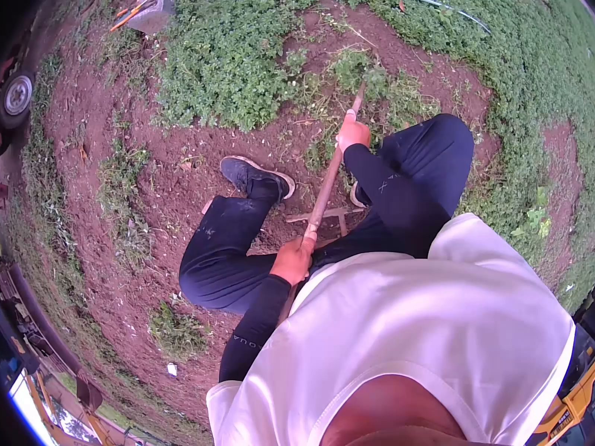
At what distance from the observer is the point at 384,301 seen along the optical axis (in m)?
0.20

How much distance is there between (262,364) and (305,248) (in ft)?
0.82

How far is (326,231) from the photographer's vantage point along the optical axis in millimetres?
848

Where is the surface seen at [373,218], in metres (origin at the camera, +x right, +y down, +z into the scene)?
(0.158, -0.009, 0.454)

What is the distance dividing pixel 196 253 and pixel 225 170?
1.120ft

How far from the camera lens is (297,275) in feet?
1.34

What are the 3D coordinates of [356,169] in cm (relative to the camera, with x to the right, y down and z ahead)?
(12.2, -11.3, 45.6)

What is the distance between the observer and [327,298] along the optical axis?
0.27 meters

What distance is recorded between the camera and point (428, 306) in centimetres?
16.1

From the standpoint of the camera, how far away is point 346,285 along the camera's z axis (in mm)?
270

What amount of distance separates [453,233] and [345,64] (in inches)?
16.50

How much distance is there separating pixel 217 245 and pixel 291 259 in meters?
0.23

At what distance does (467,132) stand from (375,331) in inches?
16.49

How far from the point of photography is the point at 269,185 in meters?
0.70

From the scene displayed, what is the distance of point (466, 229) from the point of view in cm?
22.4

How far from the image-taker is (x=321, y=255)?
1.517ft

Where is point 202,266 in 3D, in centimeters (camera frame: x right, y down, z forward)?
(-21.8, 9.9, 48.5)
